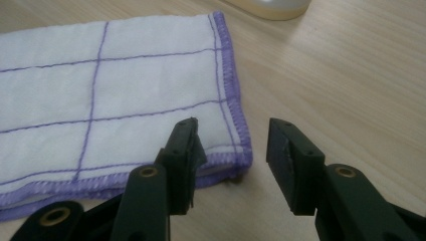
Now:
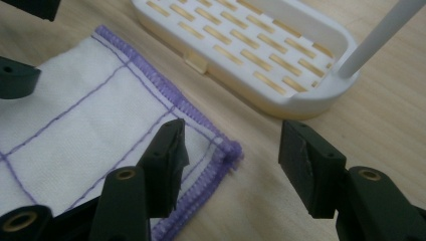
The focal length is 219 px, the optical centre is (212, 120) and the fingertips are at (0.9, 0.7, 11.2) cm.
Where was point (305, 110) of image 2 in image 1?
[286, 7]
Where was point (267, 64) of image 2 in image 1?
out of view
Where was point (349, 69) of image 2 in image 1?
out of view
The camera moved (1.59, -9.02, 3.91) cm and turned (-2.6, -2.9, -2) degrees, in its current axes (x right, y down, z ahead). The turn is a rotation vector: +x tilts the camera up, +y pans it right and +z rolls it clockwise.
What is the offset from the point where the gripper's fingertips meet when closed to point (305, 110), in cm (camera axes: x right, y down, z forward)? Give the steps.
Same point in image 1: (286, 7)
Lens distortion: small
Corrected for the turn = (286, 7) rotated by (2.6, 2.9, 2) degrees = (305, -5)
Shift in y = -5 - 110 = -115 px
Pixels from centre = -5 - 120 = -125 px
Depth = (focal length * move down - pixels from centre * move ahead) / shift = (219 * (-9.02) - (-125) * 3.91) / (-115) = (-1975.38 - (-488.75)) / (-115) = -1486.63 / (-115) = 12.9 cm
Right of the camera = (x - centre x) * depth / focal length = (305 - 212) * 12.9 / 219 = 5.5 cm
Down from the camera = (y - centre y) * depth / focal length = (110 - 120) * 12.9 / 219 = -0.6 cm
Offset = (right, down, depth) - fingertips = (5.5, -0.6, 12.9) - (0.9, 0.7, 11.2) = (4.6, -1.3, 1.7) cm
Between the fingers? no
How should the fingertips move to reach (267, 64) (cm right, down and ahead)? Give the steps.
Same point in image 1: out of view, so can't triangulate
Depth by eye ~ 13.8 cm
Right of the camera = (x - centre x) * depth / focal length = (267 - 212) * 13.8 / 219 = 3.5 cm
Down from the camera = (y - centre y) * depth / focal length = (64 - 120) * 13.8 / 219 = -3.5 cm
Offset = (right, down, depth) - fingertips = (3.5, -3.5, 13.8) - (0.9, 0.7, 11.2) = (2.6, -4.2, 2.6) cm
Between the fingers? no
